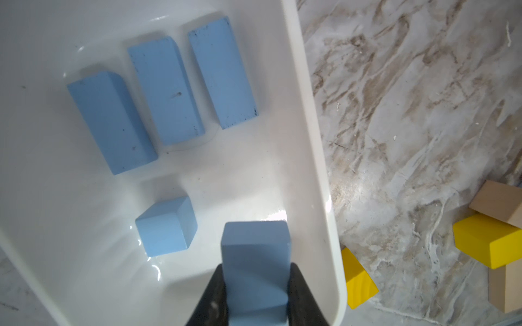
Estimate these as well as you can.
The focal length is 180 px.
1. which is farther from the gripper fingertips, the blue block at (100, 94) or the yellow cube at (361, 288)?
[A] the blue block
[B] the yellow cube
A
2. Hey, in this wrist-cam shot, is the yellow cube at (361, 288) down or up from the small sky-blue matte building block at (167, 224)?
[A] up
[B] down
B
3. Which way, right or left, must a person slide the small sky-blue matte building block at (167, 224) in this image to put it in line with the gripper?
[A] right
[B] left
A
